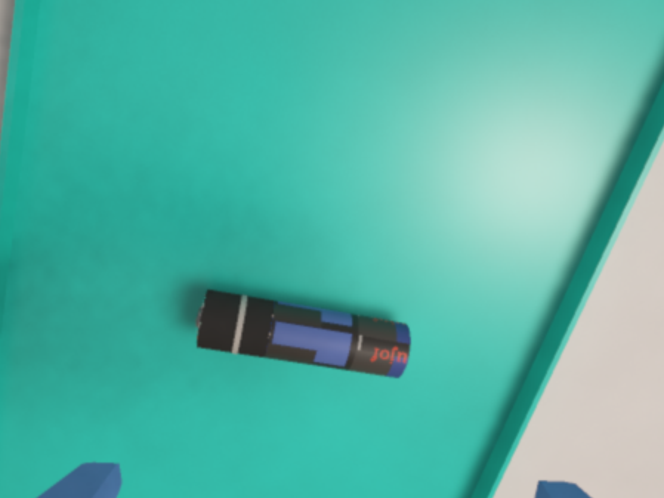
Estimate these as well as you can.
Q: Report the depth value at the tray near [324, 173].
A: The tray near [324, 173] sits about 0.164 meters away.
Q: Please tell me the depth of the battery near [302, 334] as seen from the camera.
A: Its depth is about 0.158 meters.
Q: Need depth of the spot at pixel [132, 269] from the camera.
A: 0.165 meters, roughly.
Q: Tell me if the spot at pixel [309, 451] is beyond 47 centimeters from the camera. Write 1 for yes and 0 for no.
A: 0
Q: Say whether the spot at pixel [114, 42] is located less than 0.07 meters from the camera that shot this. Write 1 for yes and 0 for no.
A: 0
